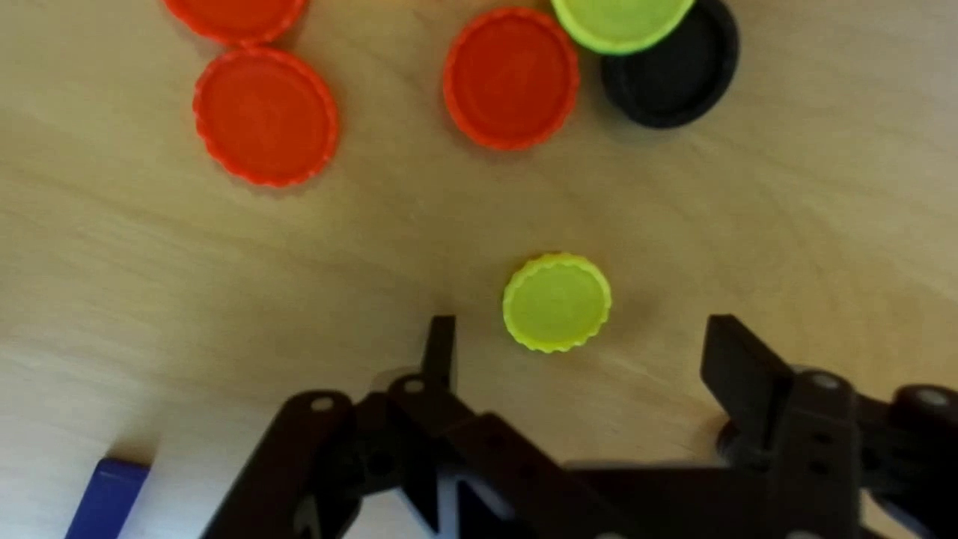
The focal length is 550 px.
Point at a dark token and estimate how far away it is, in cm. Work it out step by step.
Location: (673, 71)
Opposite edges: (617, 106), (739, 34)
Apparent size = √((739 - 617)² + (106 - 34)²) = 142 px
Physical size ≈ 3.1 cm
Distance from the camera = focal length × physical size / apparent size = 550 × 3.1 / 142 = 12.0 cm
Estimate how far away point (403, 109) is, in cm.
13.2
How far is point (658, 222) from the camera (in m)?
0.15
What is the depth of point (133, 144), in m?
0.13
